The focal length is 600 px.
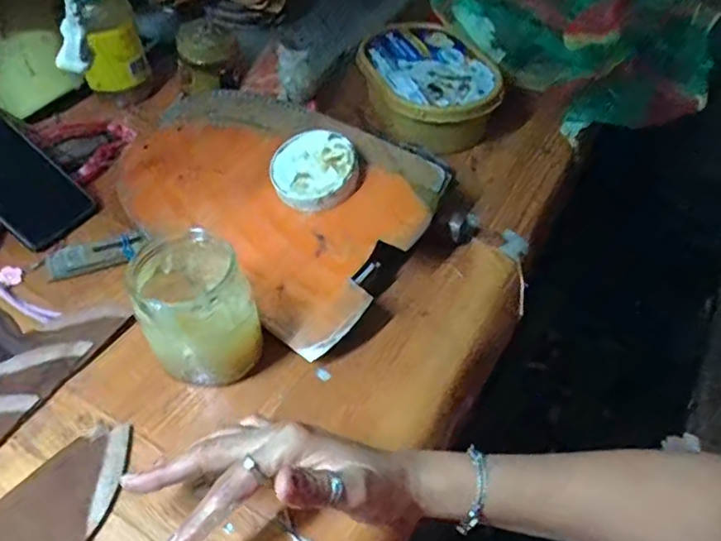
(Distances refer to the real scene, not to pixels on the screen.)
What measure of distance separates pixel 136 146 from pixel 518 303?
1.392ft

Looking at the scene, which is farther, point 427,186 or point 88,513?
point 427,186

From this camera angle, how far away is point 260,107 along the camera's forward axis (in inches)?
24.48

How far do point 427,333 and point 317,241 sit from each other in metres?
0.12

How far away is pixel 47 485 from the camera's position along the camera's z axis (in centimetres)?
40.1

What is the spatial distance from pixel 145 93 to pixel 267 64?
192 mm

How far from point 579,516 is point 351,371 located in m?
0.19

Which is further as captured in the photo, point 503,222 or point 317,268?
point 503,222

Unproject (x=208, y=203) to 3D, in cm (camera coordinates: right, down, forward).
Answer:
(-14.0, -6.1, 55.8)

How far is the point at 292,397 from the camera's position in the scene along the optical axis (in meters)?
0.46

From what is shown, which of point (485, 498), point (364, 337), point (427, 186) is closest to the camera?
point (485, 498)

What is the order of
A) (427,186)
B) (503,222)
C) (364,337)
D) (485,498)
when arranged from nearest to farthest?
(485,498) < (364,337) < (427,186) < (503,222)

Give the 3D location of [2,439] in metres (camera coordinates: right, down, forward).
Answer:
(-0.256, 0.121, 0.432)

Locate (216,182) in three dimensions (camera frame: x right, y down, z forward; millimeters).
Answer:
(-138, -84, 576)

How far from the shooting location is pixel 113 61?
680mm

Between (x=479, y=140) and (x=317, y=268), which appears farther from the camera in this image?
(x=479, y=140)

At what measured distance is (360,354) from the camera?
484mm

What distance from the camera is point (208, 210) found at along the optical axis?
0.55m

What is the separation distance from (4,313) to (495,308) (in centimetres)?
41.9

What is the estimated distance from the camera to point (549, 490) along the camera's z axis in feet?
1.23

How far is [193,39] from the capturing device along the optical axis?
687 mm

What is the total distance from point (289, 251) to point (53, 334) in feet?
0.66

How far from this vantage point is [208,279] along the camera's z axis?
458mm
